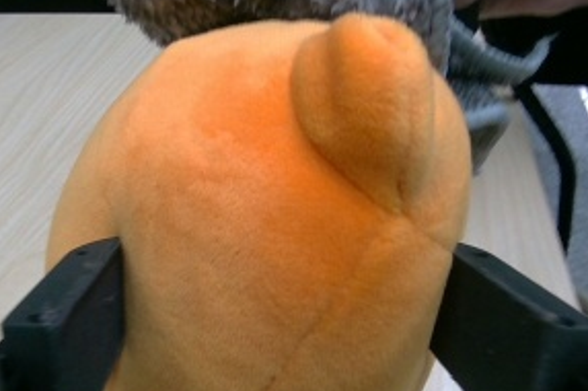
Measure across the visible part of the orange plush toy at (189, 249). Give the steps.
Actual span ≈ 8.8 cm
Opposite edges: (48, 249), (453, 249)
Span in the image = 453 - 48 = 405 px
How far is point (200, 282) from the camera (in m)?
0.077
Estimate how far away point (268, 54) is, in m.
0.078
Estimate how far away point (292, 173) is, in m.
0.072
